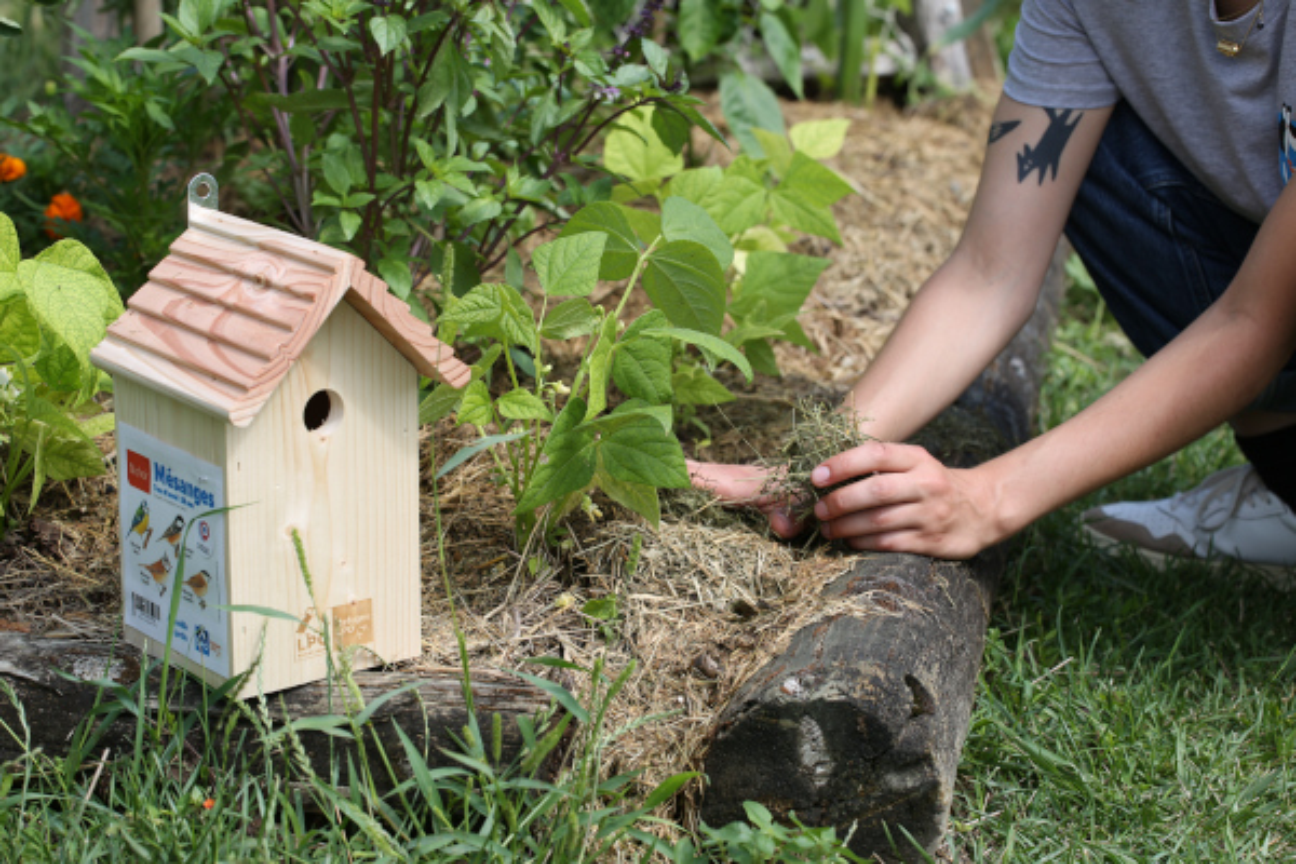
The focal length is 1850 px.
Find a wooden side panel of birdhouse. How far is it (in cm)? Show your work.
Position in the image: (331, 508)
Endpoints: (305, 681), (353, 309)
Size in pixels = √((353 − 305)² + (681 − 309)²) = 375 px
Physical size ≈ 20.6 cm
Distance = focal length × physical size ÷ size in pixels = 1850 × 20.6 ÷ 375 = 101.6 cm
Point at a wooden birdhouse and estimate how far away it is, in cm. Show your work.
Position in the image: (273, 452)
Endpoints: (212, 180), (281, 685)
Size in pixels = √((281 − 212)² + (685 − 180)²) = 510 px
Physical size ≈ 27.7 cm
Distance = focal length × physical size ÷ size in pixels = 1850 × 27.7 ÷ 510 = 100.5 cm
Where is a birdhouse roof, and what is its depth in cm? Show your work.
Position in the image: (251, 316)
Endpoints: (109, 329), (420, 320)
Size in pixels = √((420 − 109)² + (329 − 320)²) = 311 px
Physical size ≈ 16.6 cm
Distance = focal length × physical size ÷ size in pixels = 1850 × 16.6 ÷ 311 = 98.7 cm
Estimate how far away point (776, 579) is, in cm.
118.8
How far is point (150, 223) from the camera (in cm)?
145.9
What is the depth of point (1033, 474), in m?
1.193
